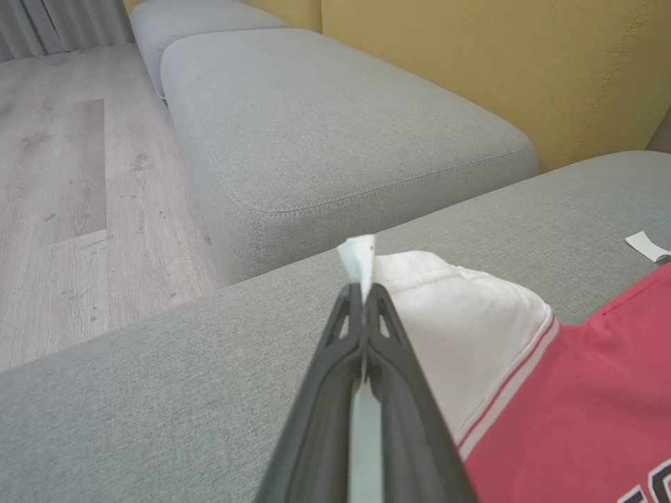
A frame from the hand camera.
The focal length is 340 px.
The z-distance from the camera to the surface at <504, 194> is 40.3 centimetres.
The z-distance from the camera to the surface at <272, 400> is 20.4 centimetres.
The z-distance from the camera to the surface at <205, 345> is 24.4 centimetres.
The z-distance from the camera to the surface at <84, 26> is 254.9 centimetres.
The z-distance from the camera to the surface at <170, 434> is 19.4 centimetres.
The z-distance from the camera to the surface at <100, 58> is 235.7 centimetres.
